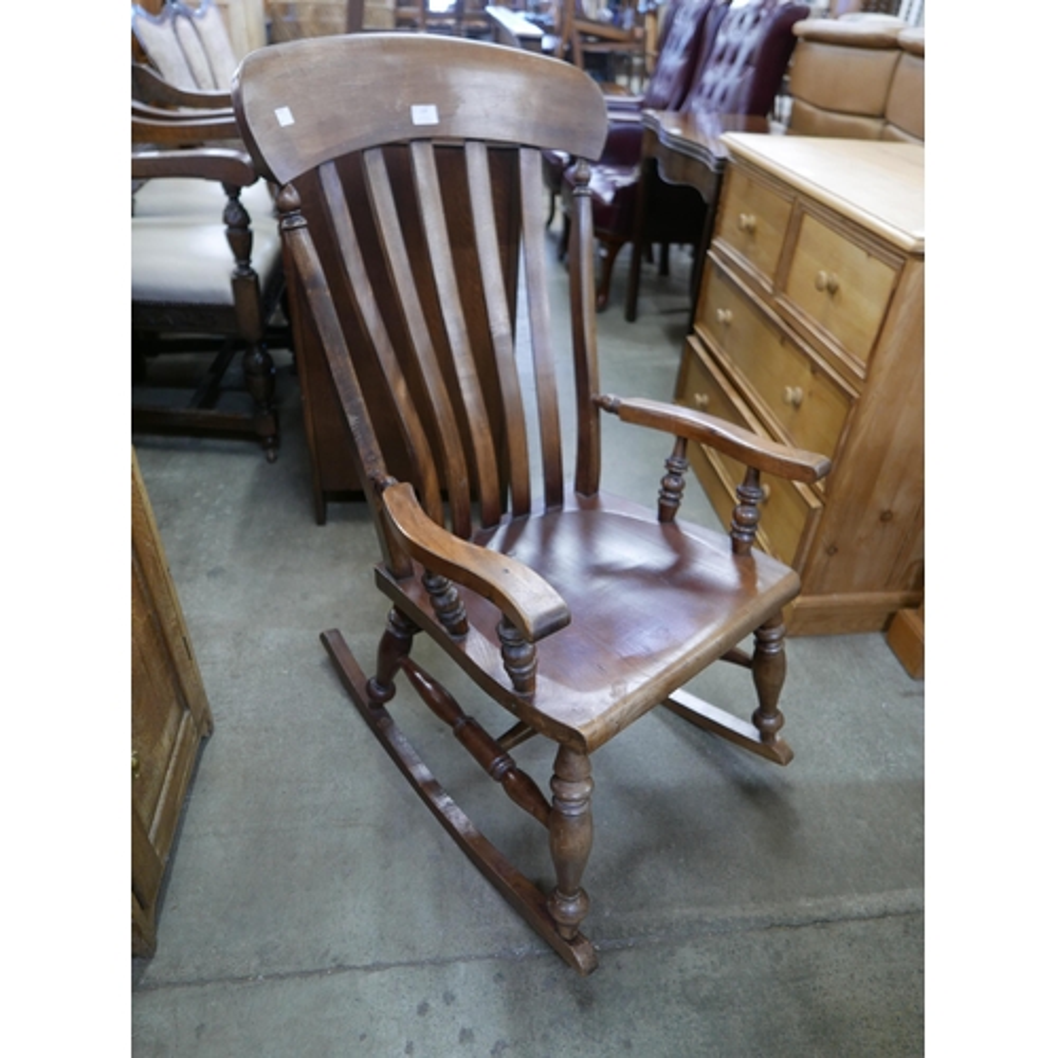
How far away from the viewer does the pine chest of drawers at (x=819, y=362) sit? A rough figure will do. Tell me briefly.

It's 1.4 m away.

